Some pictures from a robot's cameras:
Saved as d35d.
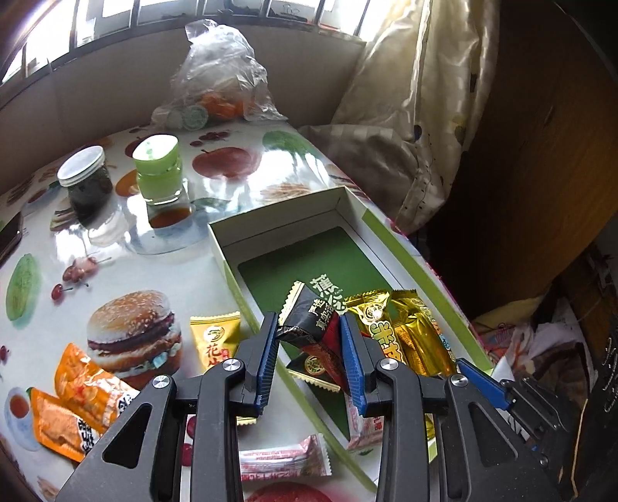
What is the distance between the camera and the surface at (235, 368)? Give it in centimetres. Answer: Around 7.6cm
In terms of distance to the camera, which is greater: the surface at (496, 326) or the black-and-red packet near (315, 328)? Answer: The surface at (496, 326)
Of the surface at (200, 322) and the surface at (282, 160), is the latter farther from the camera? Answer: Yes
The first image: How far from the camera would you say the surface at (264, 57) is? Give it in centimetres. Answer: Around 38.3cm
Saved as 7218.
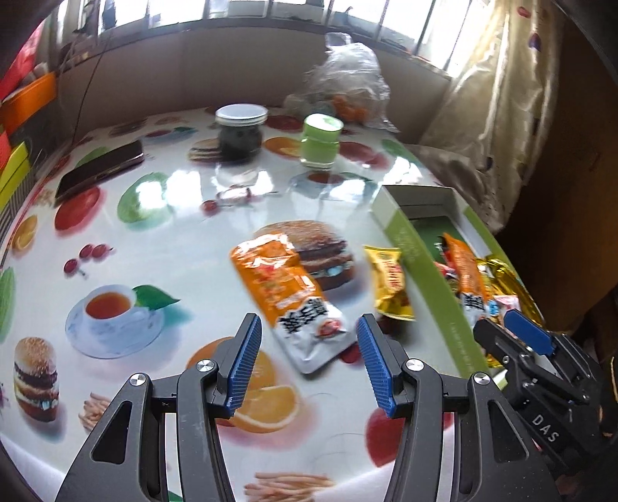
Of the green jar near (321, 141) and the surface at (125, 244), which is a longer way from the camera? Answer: The green jar near (321, 141)
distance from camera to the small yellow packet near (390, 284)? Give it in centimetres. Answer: Around 18.9cm
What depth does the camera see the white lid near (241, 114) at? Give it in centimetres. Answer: Around 26.1cm
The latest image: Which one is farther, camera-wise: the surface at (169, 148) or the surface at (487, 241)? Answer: The surface at (169, 148)
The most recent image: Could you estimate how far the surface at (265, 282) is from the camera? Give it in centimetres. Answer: Around 18.3cm
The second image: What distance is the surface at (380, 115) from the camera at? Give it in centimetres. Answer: Around 39.6cm
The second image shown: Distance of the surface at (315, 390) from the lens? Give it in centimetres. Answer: Around 14.8cm
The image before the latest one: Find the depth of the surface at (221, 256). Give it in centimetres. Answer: Around 16.1cm
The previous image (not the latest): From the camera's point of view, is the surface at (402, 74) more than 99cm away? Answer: No
